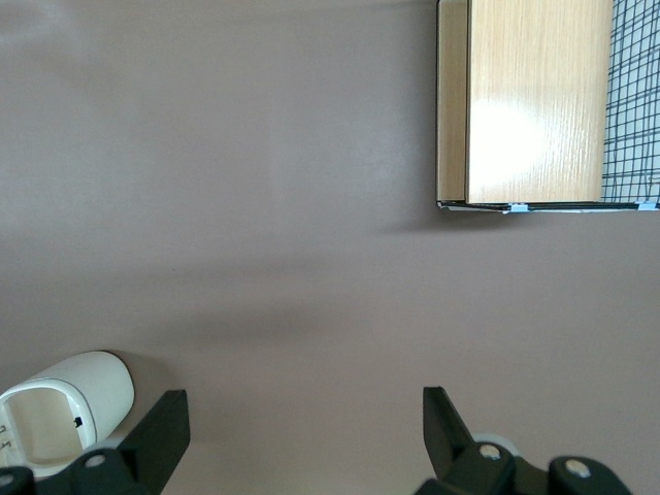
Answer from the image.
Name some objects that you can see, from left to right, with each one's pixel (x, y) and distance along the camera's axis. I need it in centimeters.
- white cylindrical container: [48, 419], 53.9 cm
- light wooden box: [529, 107], 47.4 cm

